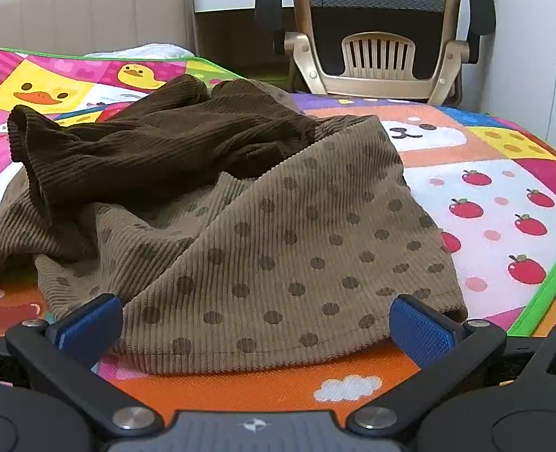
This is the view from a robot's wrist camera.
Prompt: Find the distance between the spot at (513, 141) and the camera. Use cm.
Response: 44.2

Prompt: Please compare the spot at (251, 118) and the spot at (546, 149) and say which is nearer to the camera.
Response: spot at (251, 118)

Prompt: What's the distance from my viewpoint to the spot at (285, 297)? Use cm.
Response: 22.7

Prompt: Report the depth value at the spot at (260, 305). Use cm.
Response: 22.0

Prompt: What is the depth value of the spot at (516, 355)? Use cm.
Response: 7.9

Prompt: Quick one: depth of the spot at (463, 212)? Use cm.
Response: 30.5

